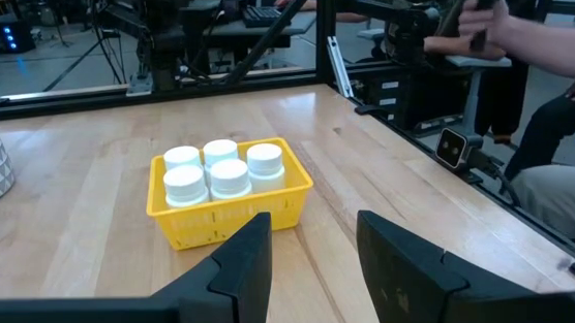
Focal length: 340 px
the bottles @ (220, 170) z-depth ... 30.2 cm
camera proximity point (144, 99) vs point (92, 126) ... point (92, 126)
more distant of point (417, 207) / point (444, 281) ... point (417, 207)
range to point (143, 286) ... 28.0 cm
